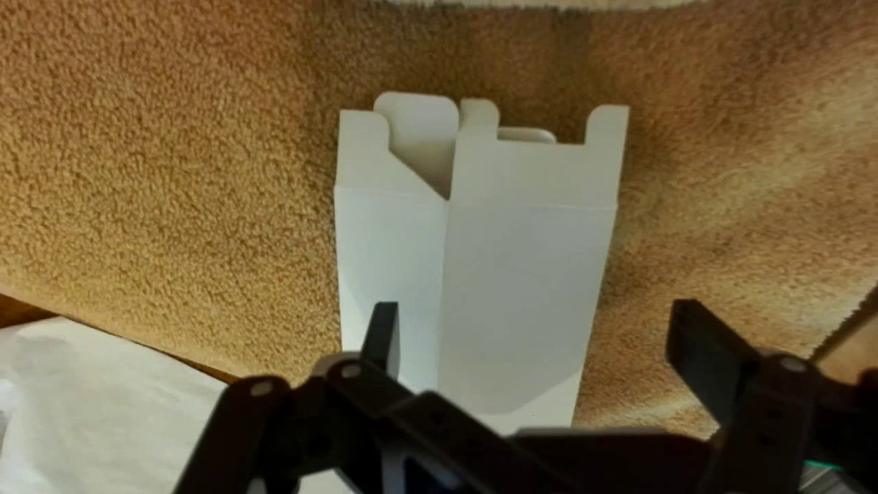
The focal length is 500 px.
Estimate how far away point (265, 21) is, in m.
0.15
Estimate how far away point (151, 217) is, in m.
0.18
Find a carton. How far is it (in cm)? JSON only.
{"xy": [521, 275], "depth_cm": 16.6}
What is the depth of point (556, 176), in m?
0.16
